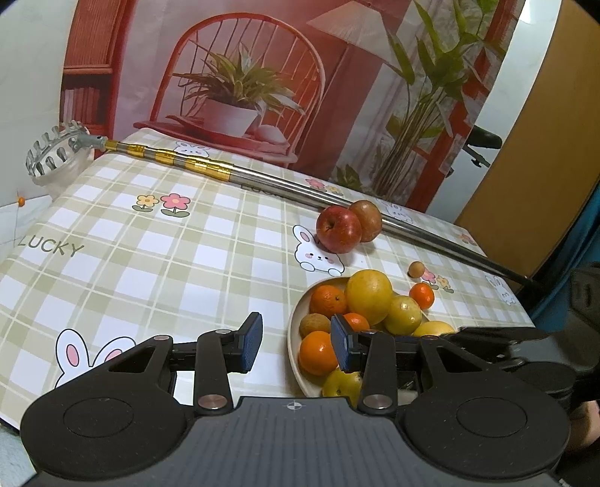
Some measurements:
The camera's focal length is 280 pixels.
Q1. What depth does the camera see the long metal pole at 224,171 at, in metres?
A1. 0.429 metres.

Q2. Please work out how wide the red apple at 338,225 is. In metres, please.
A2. 0.065 metres.

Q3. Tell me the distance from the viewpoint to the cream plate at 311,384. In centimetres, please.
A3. 21.6 centimetres.

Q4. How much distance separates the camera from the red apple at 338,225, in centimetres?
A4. 36.2 centimetres.

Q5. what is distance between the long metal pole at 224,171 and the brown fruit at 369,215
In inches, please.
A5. 9.4 inches.

